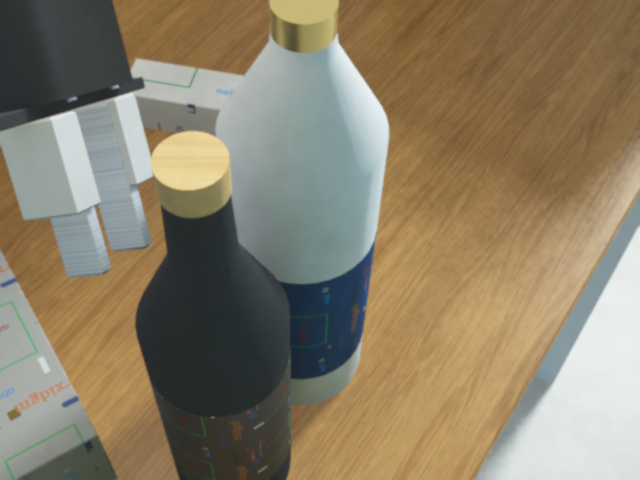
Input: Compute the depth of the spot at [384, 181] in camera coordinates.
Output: 71.6 cm
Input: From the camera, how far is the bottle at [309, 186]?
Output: 40.4 cm
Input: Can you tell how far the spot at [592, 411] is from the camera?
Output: 146.1 cm
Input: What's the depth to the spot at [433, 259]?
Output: 67.0 cm
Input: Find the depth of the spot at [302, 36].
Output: 36.5 cm
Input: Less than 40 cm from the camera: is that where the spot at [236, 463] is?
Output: no
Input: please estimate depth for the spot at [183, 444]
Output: 46.8 cm
